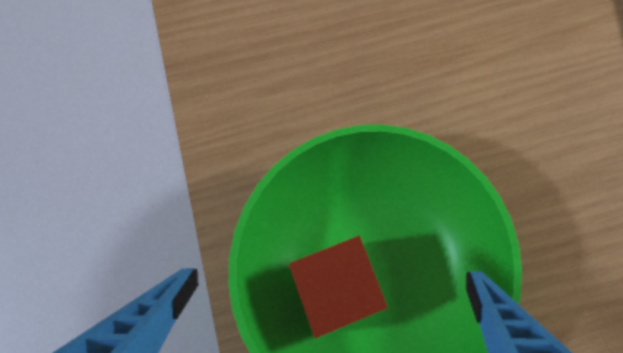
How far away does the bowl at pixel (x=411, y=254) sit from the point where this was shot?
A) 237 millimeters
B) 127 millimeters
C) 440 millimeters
A) 237 millimeters

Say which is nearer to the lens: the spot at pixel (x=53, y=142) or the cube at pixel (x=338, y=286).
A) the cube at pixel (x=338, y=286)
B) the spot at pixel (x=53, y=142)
A) the cube at pixel (x=338, y=286)

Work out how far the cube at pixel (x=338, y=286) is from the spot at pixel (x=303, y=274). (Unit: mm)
14 millimeters

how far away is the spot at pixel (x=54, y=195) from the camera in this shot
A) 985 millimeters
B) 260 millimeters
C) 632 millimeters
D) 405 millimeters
B) 260 millimeters

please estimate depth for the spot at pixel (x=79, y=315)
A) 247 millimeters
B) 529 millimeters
A) 247 millimeters

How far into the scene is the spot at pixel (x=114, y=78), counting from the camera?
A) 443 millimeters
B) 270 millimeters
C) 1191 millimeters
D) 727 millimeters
B) 270 millimeters

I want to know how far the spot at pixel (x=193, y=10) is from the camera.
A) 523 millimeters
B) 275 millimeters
B) 275 millimeters

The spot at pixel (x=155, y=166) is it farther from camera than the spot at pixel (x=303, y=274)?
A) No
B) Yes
B) Yes

